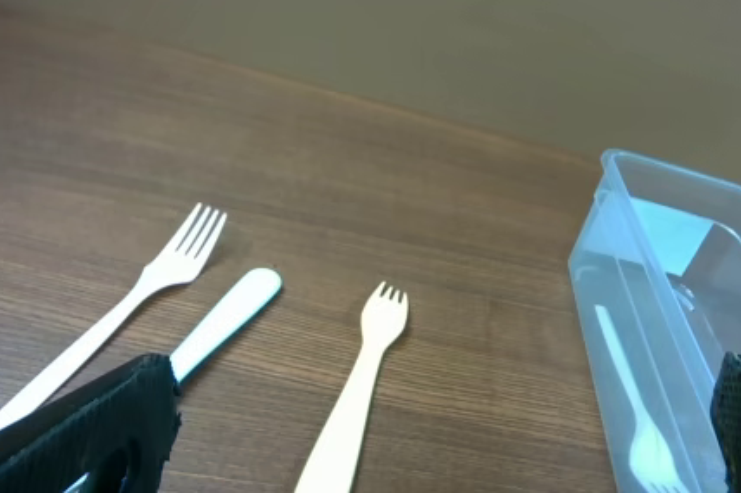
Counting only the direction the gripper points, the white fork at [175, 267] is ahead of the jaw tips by 20 centimetres.
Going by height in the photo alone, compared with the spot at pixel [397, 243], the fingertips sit lower.
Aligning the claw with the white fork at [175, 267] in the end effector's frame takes 16 centimetres to the left and 12 centimetres down.
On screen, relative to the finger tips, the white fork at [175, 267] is higher.
